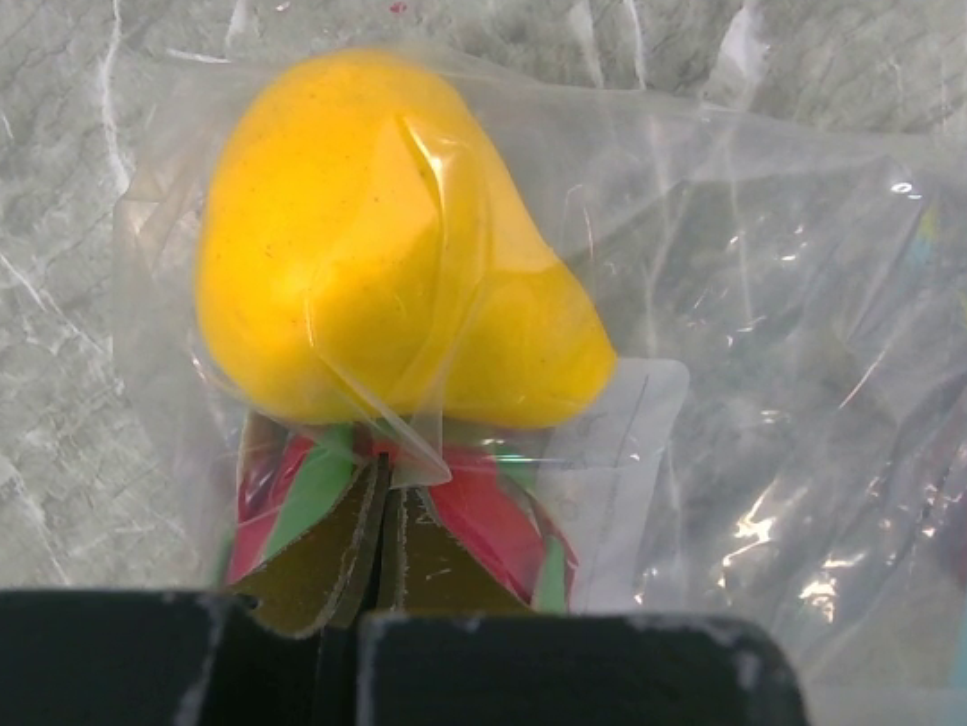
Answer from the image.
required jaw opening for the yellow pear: 6.7 centimeters
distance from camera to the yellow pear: 12.5 centimeters
